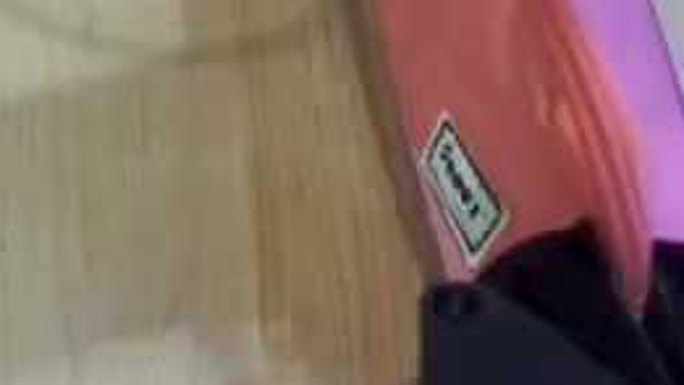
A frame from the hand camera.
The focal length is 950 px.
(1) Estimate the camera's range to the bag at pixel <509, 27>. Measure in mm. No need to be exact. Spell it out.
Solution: two hundred four millimetres
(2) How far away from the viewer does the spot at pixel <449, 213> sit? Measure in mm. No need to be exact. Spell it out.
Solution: two hundred twenty-two millimetres
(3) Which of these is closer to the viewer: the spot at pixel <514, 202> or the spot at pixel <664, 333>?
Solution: the spot at pixel <664, 333>
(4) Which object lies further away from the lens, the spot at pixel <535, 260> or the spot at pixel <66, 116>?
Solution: the spot at pixel <66, 116>
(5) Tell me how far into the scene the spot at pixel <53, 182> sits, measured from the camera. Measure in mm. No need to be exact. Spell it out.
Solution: two hundred eighty-three millimetres
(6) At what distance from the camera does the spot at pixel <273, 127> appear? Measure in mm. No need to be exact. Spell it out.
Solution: three hundred one millimetres
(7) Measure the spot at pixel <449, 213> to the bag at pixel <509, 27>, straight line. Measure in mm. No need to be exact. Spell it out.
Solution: forty-six millimetres
